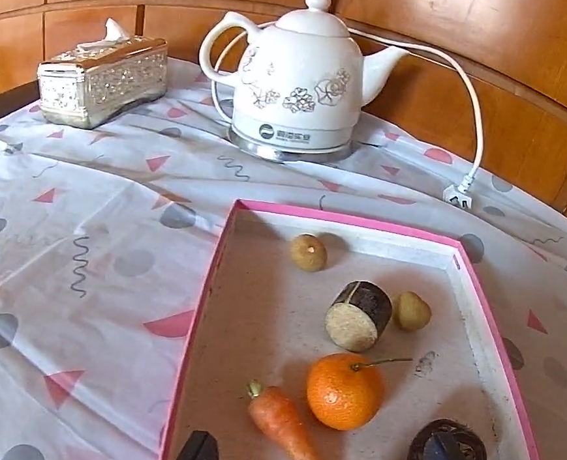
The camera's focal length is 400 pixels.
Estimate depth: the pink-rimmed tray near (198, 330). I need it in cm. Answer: around 21.1cm
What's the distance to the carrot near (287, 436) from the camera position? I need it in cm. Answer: around 17.0cm
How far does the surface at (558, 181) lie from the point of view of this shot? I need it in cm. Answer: around 44.4cm
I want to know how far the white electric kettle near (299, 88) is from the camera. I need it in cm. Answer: around 40.5cm
